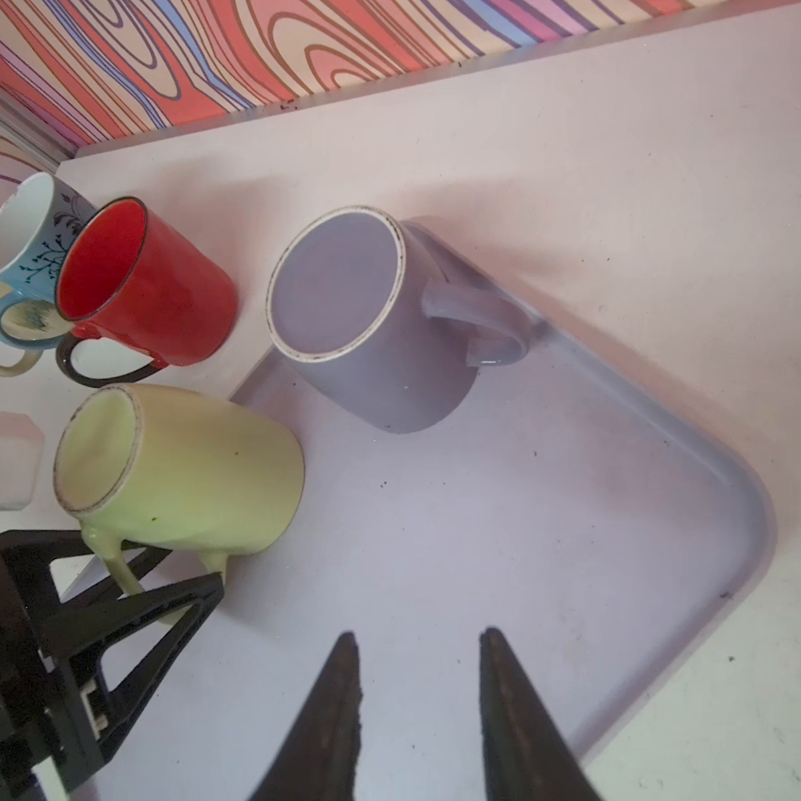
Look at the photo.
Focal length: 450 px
(1) If the camera were rotated 180 degrees about its viewing axis, would the red mug at pixel (145, 292) appear to the right of the gripper?
Solution: Yes.
(2) Would you be wrong to say the red mug at pixel (145, 292) is in neither the centre nor the right of the picture?
Solution: No.
